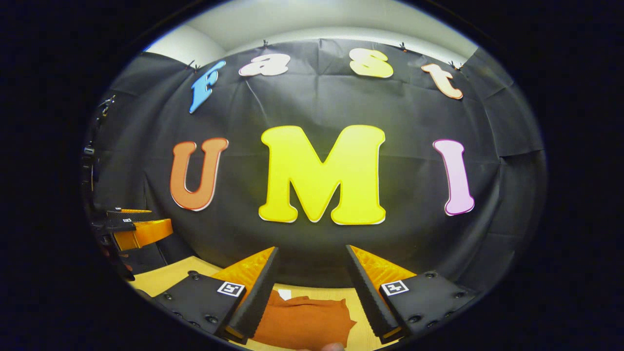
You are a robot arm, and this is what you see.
I need to know which of the spot at pixel (x=438, y=163) and the spot at pixel (x=238, y=114) is farther from the camera. The spot at pixel (x=238, y=114).
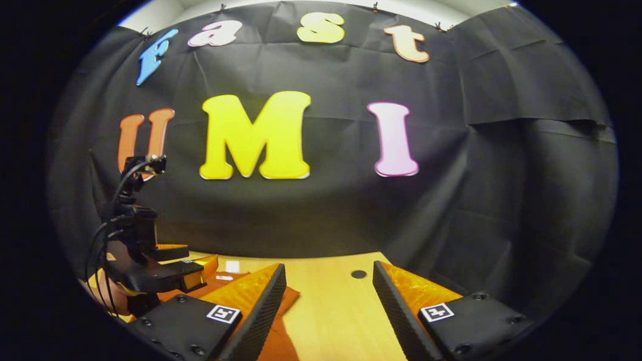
I need to know which of the tabletop near (x=358, y=274) and the spot at pixel (x=370, y=225) is farther from the camera. The spot at pixel (x=370, y=225).
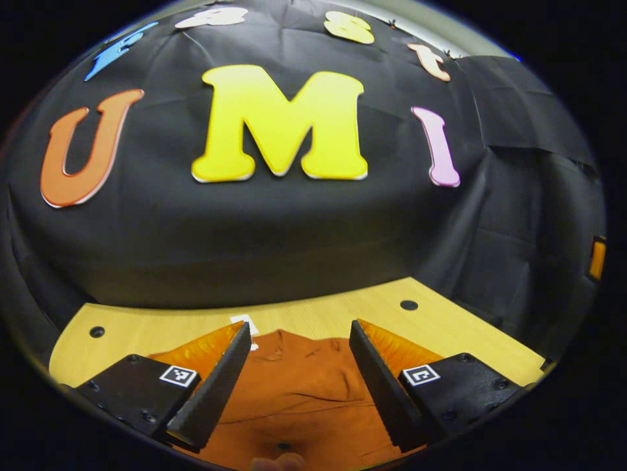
I need to know which of the rust-orange garment near (x=296, y=392) and the wooden table near (x=463, y=327) is farther from the camera. The wooden table.
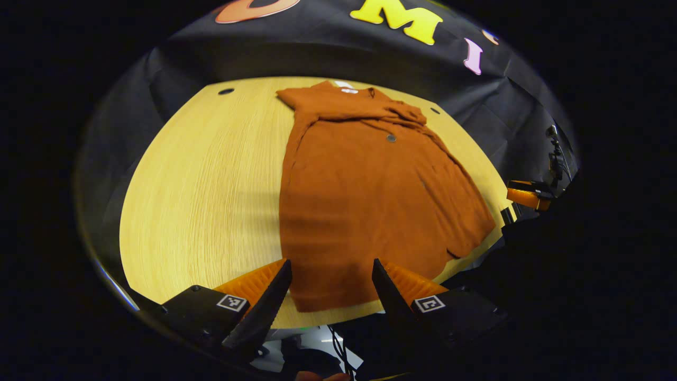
I need to know which of the hem near (x=338, y=301) and the wooden table near (x=211, y=180) is farther from the camera. The wooden table.
